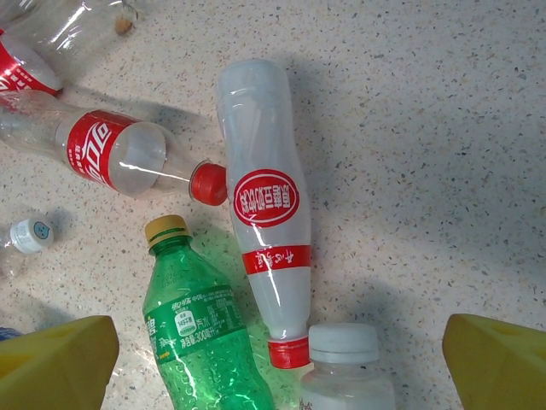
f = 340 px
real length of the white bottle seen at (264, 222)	20 cm
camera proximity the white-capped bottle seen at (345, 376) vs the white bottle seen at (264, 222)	the white-capped bottle
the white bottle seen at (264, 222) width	5 cm
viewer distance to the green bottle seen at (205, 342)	20 cm
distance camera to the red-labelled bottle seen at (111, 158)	24 cm
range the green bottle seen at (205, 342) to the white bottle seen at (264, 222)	8 cm
